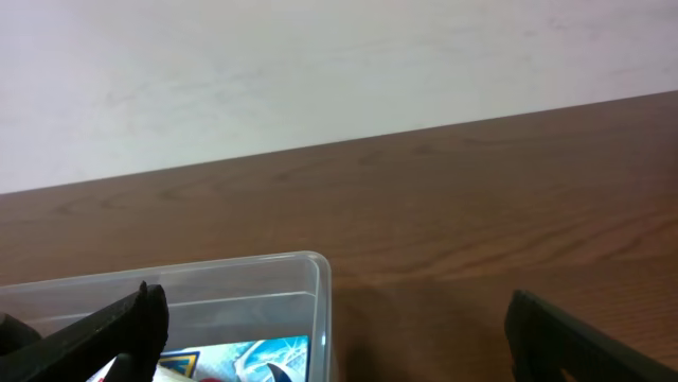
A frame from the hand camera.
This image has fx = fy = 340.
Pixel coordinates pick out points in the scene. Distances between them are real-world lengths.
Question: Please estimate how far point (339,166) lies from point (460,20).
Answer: 0.279 m

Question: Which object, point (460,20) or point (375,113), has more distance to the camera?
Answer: point (375,113)

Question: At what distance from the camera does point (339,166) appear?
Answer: 0.549 m

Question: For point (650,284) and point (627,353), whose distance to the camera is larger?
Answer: point (650,284)

